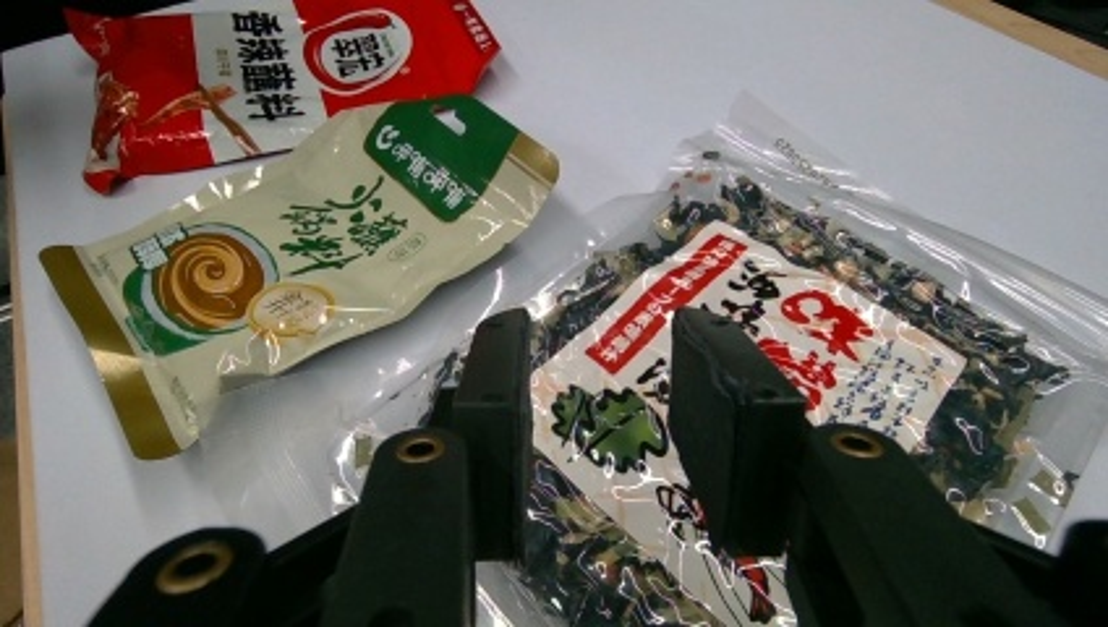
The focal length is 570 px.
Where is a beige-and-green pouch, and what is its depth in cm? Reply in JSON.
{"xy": [288, 262], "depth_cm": 22.0}
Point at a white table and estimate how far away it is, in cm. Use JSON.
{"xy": [733, 79], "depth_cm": 31.0}
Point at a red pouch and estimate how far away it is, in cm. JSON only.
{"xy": [265, 64], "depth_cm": 31.8}
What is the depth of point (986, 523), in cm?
15.7
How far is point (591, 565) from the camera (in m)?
0.15
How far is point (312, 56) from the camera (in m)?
0.33
